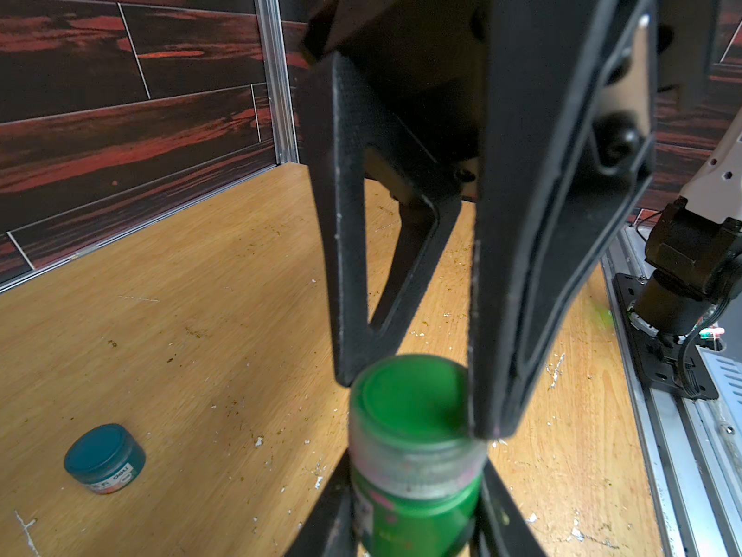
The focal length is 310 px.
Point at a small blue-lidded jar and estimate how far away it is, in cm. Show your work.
Location: (105, 461)
Edge pixels: (82, 436), (128, 482)
Size in the image = √((128 - 82)² + (482 - 436)²) = 65 px
True size ≈ 4.3 cm
Depth = focal length · true size / size in the image = 310 · 4.3 / 65 = 20.5 cm
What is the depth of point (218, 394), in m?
0.285
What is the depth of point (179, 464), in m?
0.239
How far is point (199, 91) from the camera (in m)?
0.539
